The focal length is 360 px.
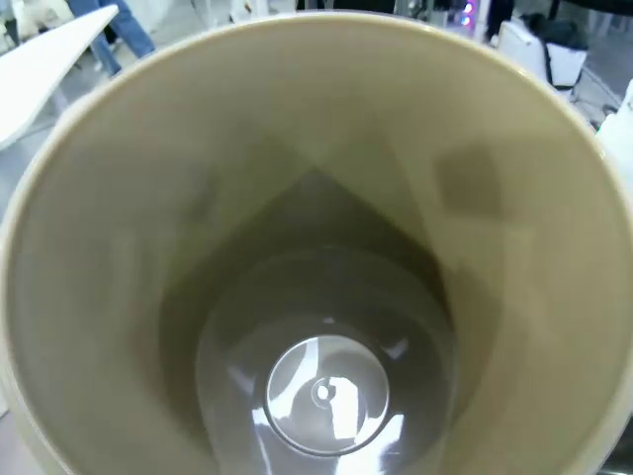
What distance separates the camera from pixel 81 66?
2.10 m

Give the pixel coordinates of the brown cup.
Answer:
[316,198]

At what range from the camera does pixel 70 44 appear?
2.003 feet

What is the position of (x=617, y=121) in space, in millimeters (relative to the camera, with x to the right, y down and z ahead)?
(433, -201, 368)

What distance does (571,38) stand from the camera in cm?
124.7

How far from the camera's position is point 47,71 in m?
0.53

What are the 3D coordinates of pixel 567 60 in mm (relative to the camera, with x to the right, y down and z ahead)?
(1248, -1005, 1318)

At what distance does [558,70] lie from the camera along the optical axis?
137.6 cm

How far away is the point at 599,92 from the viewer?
1.72m

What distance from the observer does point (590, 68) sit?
1.86 meters

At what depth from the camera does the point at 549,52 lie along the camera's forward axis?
1297mm
